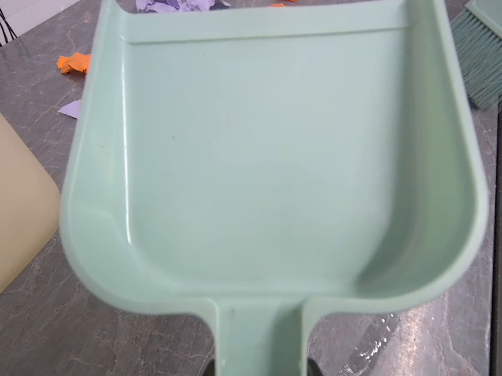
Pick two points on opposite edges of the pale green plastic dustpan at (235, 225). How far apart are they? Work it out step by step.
Actual span ≈ 13.0 cm
Edge pixels: (62, 238), (487, 208)
Apparent span = √((487 − 62)² + (238 − 208)²) = 426 px
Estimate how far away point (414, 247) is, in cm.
10.7
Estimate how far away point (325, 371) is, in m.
0.221
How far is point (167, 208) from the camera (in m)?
0.121
